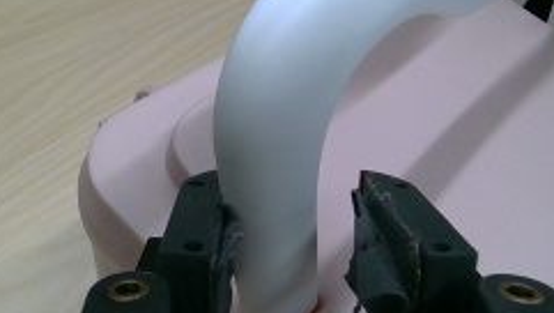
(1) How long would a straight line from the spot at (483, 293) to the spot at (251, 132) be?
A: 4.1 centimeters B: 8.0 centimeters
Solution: A
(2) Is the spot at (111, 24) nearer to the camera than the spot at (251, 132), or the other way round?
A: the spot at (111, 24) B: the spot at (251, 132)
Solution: B
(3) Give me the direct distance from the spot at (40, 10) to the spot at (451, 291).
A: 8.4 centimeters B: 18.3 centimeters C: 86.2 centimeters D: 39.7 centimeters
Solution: D
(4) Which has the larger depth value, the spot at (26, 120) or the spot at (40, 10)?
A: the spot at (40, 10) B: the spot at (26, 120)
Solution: A
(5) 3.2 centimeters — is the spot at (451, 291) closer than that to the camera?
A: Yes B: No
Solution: B
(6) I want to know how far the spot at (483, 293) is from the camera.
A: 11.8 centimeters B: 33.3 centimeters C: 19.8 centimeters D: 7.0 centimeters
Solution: D
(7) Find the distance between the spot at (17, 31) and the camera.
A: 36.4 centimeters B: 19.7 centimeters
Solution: A
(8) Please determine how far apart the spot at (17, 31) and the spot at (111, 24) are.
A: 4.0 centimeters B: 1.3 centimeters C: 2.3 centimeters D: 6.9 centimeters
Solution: D
